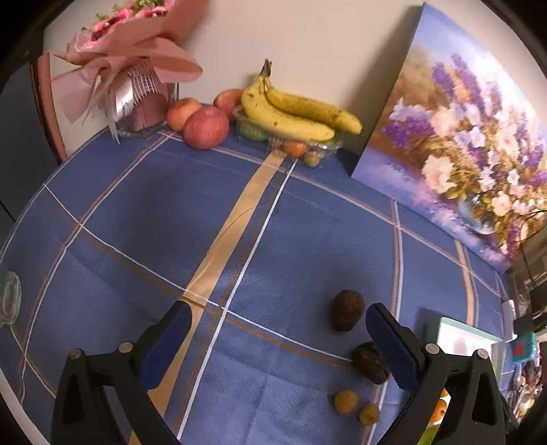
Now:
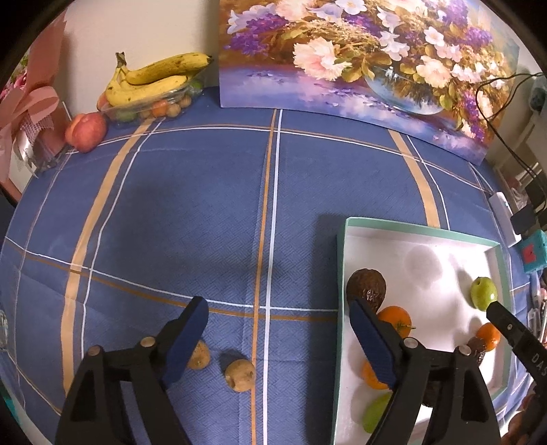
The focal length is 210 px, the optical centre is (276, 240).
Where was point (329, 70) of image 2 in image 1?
[441, 185]
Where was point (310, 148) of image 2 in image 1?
[417, 250]
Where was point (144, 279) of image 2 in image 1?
[303, 337]
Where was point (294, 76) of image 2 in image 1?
[417, 179]
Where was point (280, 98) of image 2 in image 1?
[399, 192]
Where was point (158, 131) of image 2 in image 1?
[297, 176]
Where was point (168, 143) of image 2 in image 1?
[313, 197]
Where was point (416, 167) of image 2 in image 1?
[468, 278]
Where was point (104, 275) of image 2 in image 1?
[248, 323]
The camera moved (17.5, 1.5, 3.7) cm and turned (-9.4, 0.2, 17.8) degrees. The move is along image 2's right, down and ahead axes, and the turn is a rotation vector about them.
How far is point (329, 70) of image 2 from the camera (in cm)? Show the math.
Same point in image 1: (441, 185)
Lens distortion: too large to triangulate
Estimated depth ≈ 22.9 cm
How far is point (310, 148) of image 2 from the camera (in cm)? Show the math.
Same point in image 1: (417, 250)
Lens distortion: too large to triangulate
Estimated depth ≈ 24.7 cm
